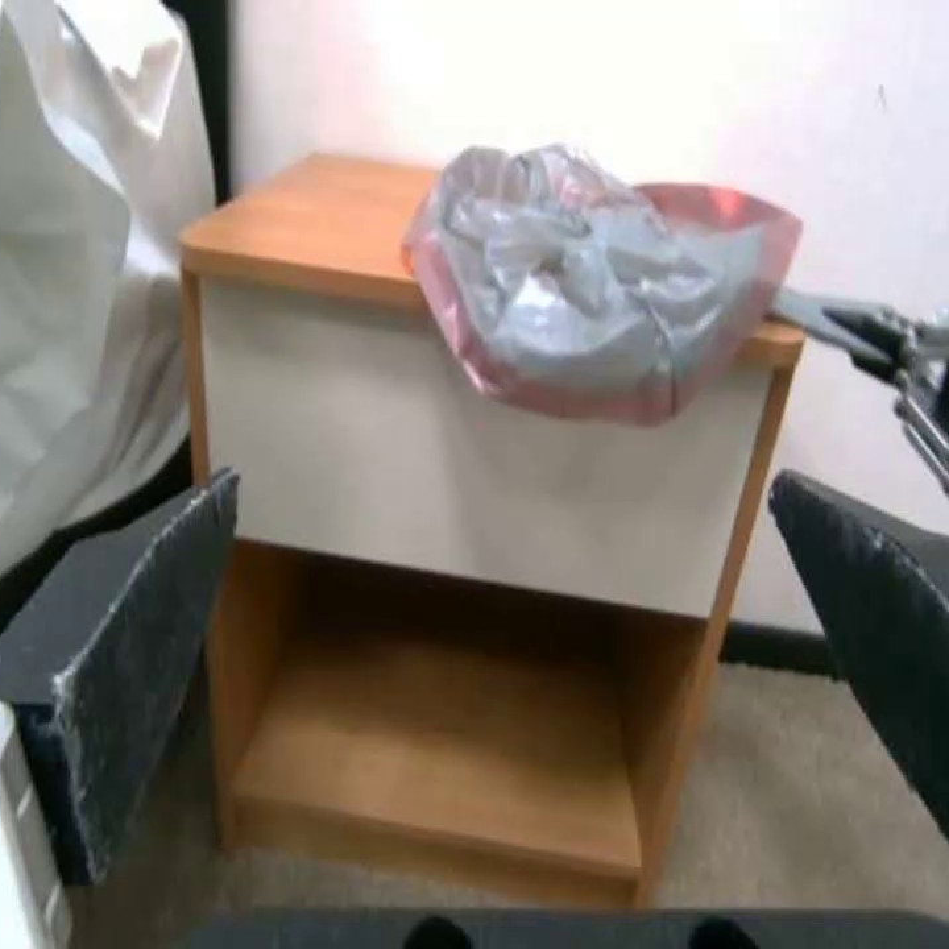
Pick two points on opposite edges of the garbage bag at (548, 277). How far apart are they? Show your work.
Real size: about 19.6 cm
Endpoints: (405, 240), (750, 331)
Size in pixels = sqrt((750 - 405)^2 + (331 - 240)^2) = 357 px
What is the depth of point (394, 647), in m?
0.727
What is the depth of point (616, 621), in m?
0.758
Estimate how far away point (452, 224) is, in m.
0.379
